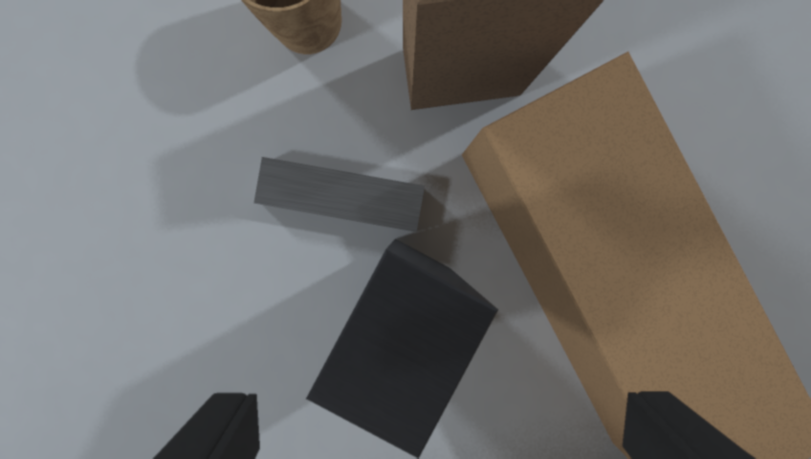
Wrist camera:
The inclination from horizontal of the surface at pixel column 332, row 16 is 85 degrees.
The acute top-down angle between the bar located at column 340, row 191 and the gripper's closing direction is 10 degrees.
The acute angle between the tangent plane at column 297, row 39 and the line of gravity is 6 degrees.
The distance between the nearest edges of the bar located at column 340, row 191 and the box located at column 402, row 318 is 0.6 centimeters.
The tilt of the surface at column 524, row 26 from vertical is 0 degrees.
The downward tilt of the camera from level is 90 degrees.
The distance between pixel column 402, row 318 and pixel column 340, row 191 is 13.0 centimeters.
